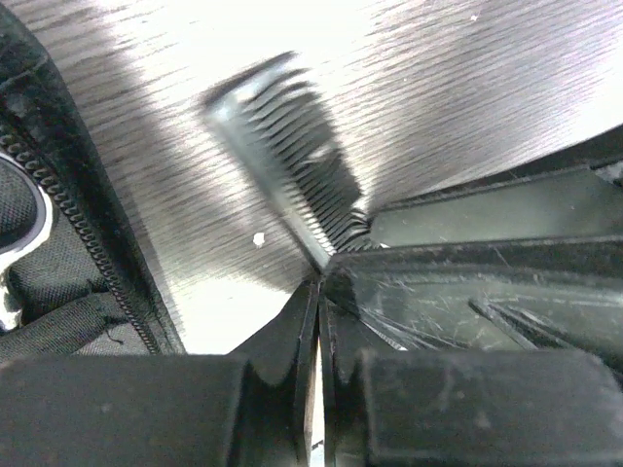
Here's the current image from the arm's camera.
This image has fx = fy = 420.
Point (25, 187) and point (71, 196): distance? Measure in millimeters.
About 11 mm, straight-line.
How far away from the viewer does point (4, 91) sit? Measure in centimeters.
I'd estimate 6.4 cm.
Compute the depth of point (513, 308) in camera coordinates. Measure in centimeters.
8.4 cm or so.
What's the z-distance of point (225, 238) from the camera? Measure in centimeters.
11.8 cm.
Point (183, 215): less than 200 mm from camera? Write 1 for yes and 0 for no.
1
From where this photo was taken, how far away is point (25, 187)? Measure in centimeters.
The camera is 7.5 cm from point (25, 187).
